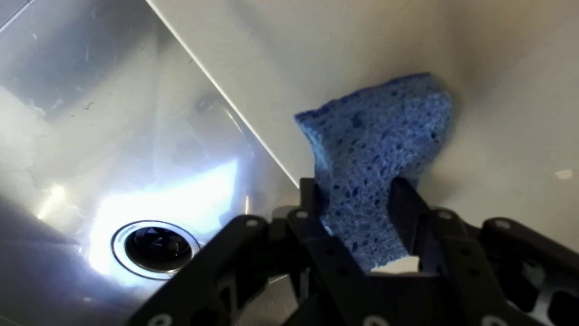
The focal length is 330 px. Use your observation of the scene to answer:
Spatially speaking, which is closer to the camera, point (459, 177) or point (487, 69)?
point (487, 69)

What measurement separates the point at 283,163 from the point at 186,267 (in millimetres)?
89

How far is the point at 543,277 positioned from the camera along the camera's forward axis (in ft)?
0.33

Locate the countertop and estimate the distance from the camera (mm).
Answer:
(510, 136), 175 mm

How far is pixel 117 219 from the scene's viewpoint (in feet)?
1.37

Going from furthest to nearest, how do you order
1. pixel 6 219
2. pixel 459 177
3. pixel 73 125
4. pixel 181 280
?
pixel 6 219, pixel 73 125, pixel 459 177, pixel 181 280

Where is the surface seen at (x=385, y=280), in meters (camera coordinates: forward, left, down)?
(0.094, -0.027, 0.033)

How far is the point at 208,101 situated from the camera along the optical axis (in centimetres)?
33.3

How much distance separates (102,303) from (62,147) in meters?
0.29

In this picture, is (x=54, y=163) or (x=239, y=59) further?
(x=54, y=163)

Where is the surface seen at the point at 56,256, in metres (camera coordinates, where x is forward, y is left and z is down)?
(0.448, 0.317, 0.125)

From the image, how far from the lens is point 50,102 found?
1.060 feet

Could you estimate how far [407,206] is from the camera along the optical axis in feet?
0.46

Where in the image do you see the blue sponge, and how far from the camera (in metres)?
(376, 140), 0.144 metres

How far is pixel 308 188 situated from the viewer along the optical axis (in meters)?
0.15

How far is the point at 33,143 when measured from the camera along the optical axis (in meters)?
0.35

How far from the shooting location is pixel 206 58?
0.14 meters

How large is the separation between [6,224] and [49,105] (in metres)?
0.19

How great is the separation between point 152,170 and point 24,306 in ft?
1.13
